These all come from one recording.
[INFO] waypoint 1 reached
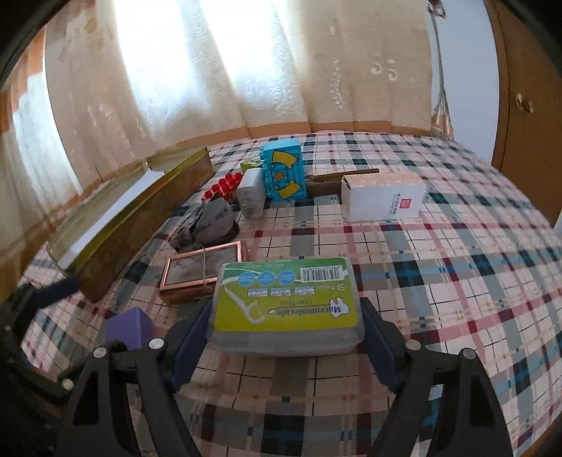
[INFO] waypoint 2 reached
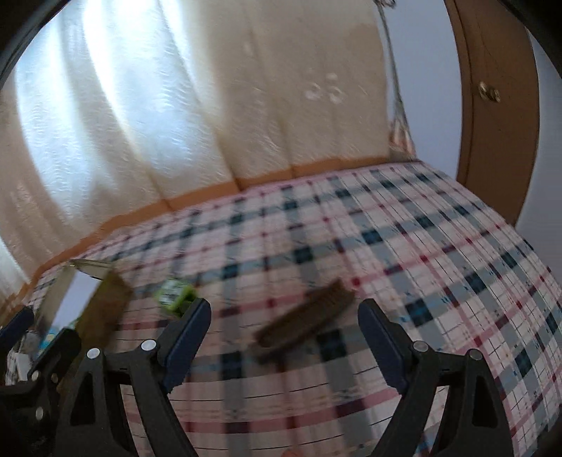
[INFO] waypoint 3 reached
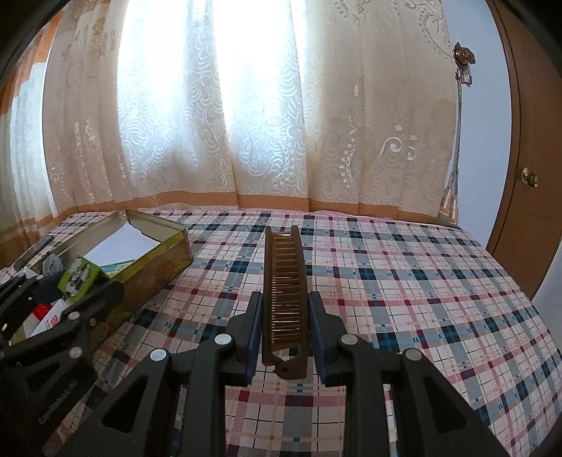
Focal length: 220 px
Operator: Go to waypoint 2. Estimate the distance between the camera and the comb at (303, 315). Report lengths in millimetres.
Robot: roughly 167 millimetres
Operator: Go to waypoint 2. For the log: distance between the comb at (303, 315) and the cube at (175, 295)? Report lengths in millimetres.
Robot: roughly 122 millimetres
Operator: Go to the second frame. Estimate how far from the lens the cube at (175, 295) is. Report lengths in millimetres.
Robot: roughly 185 millimetres
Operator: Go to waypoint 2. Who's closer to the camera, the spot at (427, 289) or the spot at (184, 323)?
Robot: the spot at (184, 323)
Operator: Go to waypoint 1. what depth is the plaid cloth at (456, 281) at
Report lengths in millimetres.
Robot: roughly 126 millimetres
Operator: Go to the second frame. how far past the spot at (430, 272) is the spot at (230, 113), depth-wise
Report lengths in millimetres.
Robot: roughly 110 millimetres
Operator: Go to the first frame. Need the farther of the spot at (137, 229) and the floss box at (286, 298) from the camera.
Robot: the spot at (137, 229)
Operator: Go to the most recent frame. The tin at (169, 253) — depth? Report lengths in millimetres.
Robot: roughly 233 millimetres
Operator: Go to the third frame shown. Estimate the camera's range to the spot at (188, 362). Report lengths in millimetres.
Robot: roughly 67 millimetres
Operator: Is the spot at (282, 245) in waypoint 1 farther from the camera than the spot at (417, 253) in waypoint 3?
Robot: no
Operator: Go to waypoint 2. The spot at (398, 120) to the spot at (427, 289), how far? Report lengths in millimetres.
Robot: roughly 380 millimetres
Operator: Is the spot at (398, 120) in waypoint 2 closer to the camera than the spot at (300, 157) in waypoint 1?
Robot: no
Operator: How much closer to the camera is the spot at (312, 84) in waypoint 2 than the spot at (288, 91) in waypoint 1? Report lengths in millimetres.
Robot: 119 millimetres
